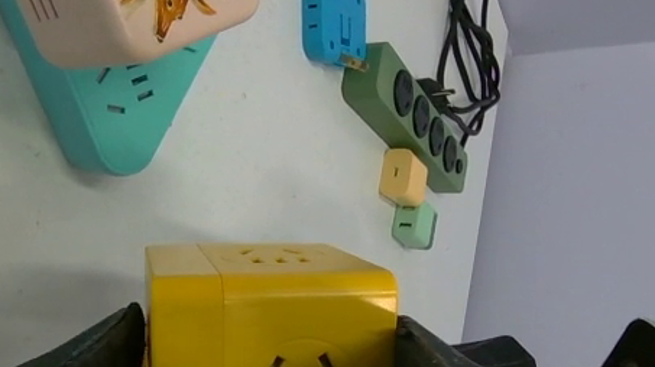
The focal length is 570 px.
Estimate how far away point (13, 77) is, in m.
0.214
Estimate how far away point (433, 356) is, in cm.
11.0
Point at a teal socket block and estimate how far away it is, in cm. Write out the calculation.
Position in the image: (414, 221)
Edges: (411, 247), (417, 207)
Size in pixels = √((417 - 411)² + (247 - 207)²) = 40 px
True size ≈ 3.9 cm
Distance = focal length · true size / size in pixels = 570 · 3.9 / 40 = 55.6 cm
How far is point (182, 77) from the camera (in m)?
0.235
